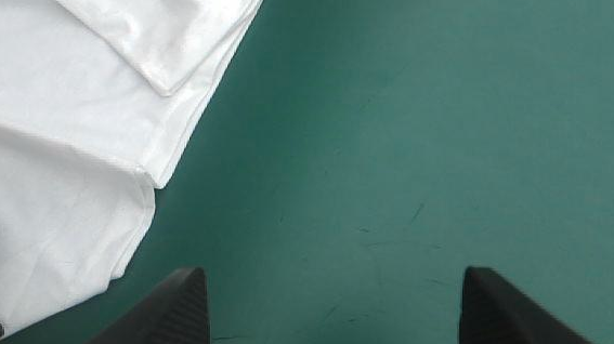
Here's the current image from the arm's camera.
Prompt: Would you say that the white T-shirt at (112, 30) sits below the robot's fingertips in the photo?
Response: No.

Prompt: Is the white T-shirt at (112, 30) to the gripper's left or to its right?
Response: It's left for the white T-shirt.

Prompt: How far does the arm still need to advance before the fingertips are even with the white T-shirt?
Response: Around 11.8 in forward.

